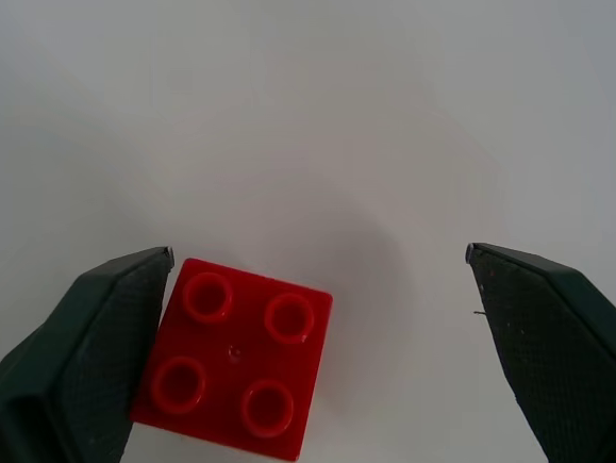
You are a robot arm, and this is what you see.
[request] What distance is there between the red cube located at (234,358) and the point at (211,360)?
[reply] 0.5 centimeters.
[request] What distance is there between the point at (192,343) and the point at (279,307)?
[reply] 1.9 centimeters.
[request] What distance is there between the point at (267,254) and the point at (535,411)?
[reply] 7.2 centimeters.
